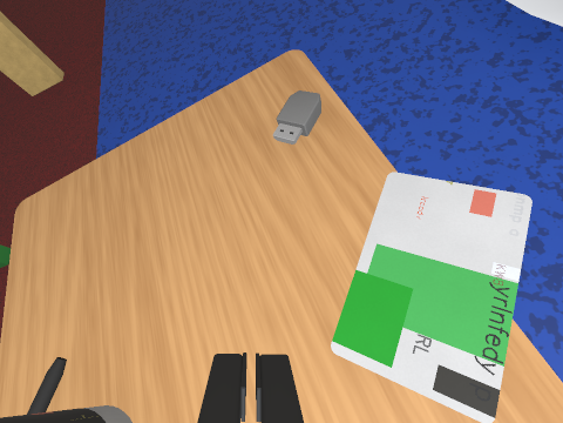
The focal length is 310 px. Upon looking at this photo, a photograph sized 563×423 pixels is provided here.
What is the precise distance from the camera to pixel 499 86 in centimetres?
16.2

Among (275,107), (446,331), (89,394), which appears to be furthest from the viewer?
(275,107)

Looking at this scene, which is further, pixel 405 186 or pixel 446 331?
pixel 405 186

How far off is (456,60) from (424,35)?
0.03 metres

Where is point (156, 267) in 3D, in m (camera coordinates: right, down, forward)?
(-0.069, 0.031, 0.165)

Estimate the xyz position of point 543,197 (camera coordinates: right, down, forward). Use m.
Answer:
(0.102, -0.005, 0.135)

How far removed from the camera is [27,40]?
5.828 ft

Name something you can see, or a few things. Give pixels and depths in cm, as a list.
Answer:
- card [438,290]: 12.7 cm
- plug [48,387]: 14.2 cm

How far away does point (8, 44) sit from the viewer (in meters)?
1.71

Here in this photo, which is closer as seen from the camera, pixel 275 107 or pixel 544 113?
pixel 544 113

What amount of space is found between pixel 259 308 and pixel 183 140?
12.4 centimetres

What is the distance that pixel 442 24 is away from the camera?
0.619 ft

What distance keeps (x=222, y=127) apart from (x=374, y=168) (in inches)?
3.88

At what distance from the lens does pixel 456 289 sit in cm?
12.6

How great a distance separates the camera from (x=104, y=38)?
301 mm

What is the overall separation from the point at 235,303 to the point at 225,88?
0.482 ft

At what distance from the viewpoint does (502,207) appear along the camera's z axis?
0.444ft

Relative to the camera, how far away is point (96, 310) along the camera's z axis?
16.2 cm
